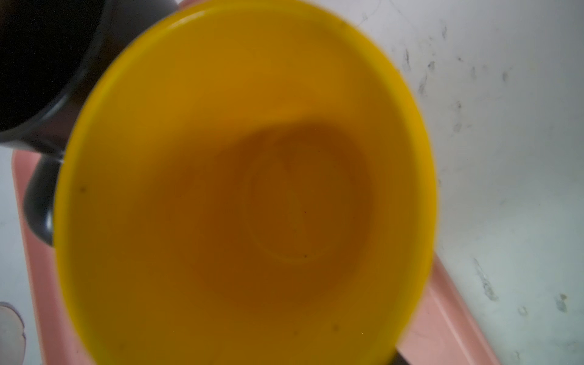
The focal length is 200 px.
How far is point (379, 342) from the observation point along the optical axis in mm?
41

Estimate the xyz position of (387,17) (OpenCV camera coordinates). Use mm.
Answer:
(67, -105, 142)

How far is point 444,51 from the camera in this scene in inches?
5.17

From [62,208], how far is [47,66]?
0.282 feet

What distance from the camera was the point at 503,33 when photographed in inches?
4.94

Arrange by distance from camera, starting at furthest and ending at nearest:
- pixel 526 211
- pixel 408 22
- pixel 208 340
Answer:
pixel 408 22
pixel 526 211
pixel 208 340

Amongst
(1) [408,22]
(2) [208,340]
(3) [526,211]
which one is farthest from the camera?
(1) [408,22]

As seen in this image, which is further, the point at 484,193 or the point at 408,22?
the point at 408,22

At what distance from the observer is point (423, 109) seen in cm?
12.9

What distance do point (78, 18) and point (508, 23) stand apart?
0.23 meters

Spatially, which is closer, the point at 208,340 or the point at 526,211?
the point at 208,340

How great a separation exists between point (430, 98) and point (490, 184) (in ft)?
0.19

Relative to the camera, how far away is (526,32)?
0.12 meters

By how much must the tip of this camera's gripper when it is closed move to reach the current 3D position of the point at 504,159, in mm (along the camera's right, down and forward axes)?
(123, -61, 23)

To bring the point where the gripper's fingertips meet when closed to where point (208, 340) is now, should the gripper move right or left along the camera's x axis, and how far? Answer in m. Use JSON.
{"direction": "left", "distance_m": 0.025}

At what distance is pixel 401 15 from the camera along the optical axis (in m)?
0.14

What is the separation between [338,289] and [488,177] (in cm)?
11.2

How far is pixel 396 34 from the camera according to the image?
139 millimetres

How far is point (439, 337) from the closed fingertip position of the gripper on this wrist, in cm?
8.8

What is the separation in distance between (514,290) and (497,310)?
13mm

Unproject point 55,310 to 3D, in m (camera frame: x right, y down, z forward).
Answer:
(-0.188, 0.098, 0.163)

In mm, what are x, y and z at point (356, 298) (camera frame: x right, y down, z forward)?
(19, 32, 59)

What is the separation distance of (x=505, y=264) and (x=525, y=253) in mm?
11

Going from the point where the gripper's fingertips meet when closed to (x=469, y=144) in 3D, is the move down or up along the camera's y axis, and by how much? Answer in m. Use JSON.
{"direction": "up", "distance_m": 0.070}

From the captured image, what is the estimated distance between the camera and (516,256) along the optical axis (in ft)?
0.36

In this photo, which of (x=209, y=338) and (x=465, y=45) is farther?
(x=465, y=45)

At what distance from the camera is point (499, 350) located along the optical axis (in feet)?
0.35
